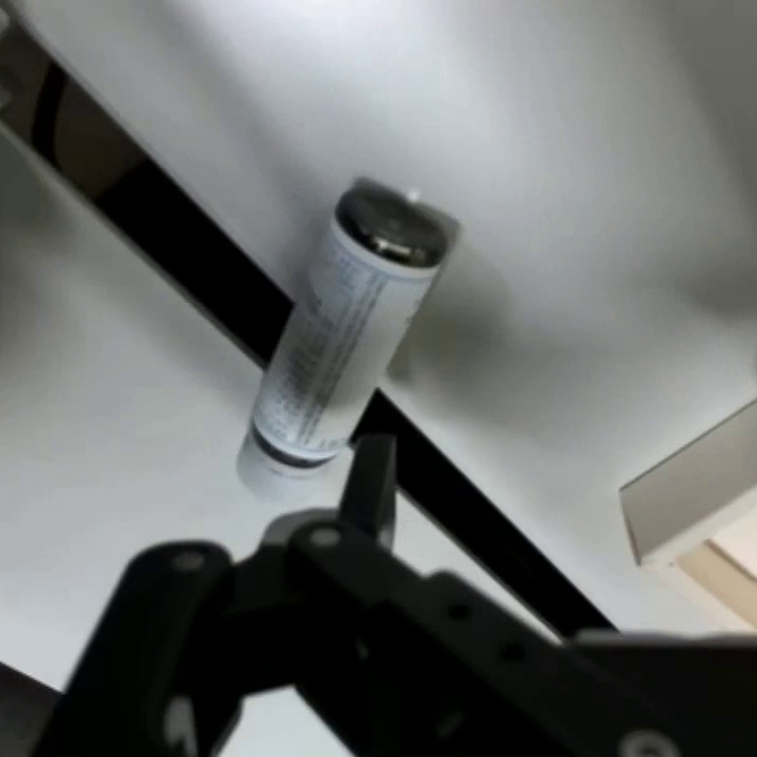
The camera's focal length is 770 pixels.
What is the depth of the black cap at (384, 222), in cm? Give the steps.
Physical size: about 2.4 cm
Endpoints: (342, 197), (443, 256)
Size in pixels = sqrt((443 - 342)^2 + (256 - 197)^2) = 117 px
Depth = focal length * physical size / size in pixels = 770 * 2.4 / 117 = 15.8 cm
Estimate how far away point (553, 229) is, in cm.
16.9
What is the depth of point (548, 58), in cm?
14.7
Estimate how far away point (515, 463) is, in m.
0.213
